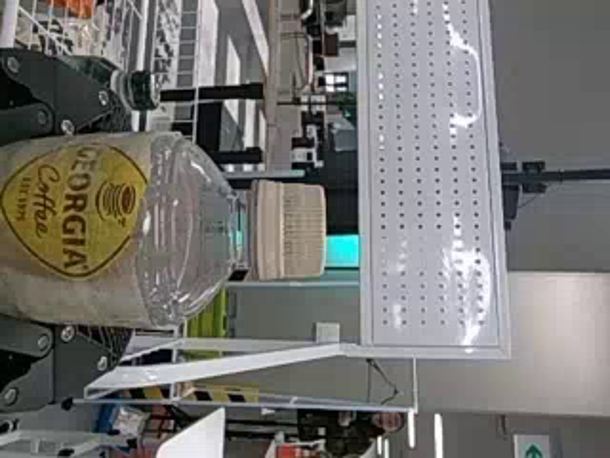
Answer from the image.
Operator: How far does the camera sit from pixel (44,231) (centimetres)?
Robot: Pixel (44,231) sits about 9.6 cm away.
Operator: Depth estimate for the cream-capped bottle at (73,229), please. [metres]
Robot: 0.096 m or so.
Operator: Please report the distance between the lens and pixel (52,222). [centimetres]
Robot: Maybe 9.6 cm.
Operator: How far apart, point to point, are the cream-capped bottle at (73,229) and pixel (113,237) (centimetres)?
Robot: Estimated: 1.0 cm.
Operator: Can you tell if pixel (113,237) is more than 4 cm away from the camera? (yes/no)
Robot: yes
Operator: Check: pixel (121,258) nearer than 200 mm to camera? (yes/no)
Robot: yes
